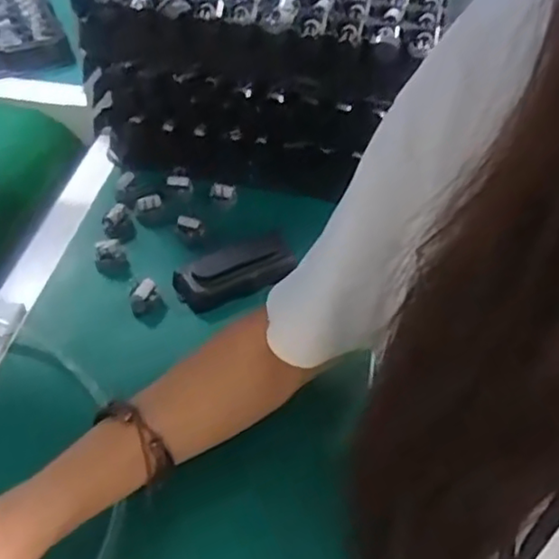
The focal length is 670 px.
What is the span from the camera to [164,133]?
680 millimetres

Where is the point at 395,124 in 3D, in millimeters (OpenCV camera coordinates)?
(57, -76, 326)

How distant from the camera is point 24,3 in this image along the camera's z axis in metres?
0.94

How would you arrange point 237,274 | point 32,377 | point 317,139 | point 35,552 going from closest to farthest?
point 35,552 → point 32,377 → point 237,274 → point 317,139

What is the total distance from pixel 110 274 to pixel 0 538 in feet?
0.95

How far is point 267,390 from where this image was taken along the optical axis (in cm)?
47.2

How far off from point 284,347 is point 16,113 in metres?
0.62

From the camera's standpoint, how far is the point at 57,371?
54.0 cm

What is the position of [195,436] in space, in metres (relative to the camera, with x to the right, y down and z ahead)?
(-0.056, 0.104, 0.446)

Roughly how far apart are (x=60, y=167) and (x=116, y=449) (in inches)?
19.91

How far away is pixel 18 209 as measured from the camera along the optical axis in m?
0.80

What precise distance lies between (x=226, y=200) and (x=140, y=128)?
119 mm

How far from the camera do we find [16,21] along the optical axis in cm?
90.7

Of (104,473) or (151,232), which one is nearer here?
(104,473)

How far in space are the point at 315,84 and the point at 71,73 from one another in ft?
1.40

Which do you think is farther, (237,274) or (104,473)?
(237,274)

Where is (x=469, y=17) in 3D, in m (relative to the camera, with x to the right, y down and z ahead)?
(0.080, -0.111, 0.281)

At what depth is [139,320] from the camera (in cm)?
58.3

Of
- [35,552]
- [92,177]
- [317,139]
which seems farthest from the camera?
[92,177]

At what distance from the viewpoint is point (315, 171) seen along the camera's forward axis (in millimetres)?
681

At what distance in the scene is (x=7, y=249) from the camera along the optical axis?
2.680 feet

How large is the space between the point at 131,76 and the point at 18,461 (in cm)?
37.7
